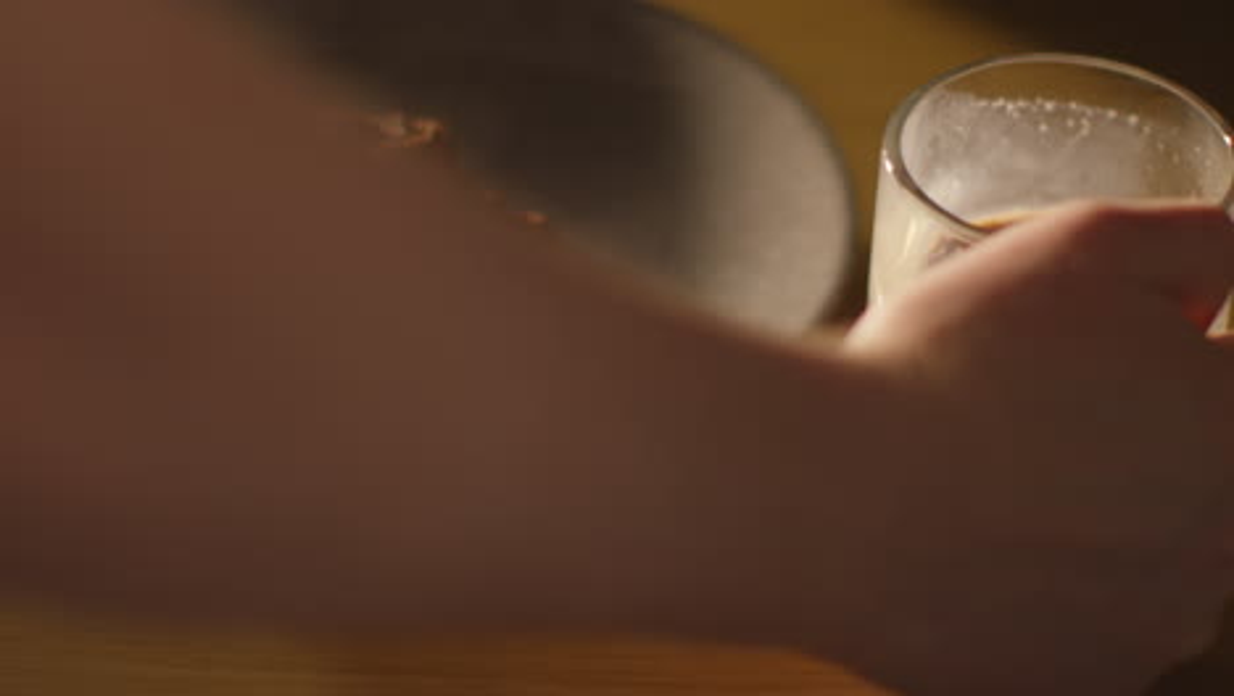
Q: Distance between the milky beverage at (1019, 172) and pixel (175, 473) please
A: 25.5 centimeters
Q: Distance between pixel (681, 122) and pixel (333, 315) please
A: 24.4 centimeters
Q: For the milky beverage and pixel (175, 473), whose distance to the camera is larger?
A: the milky beverage
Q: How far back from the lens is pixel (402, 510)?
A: 31.9 centimeters
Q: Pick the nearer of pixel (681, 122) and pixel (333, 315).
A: pixel (333, 315)
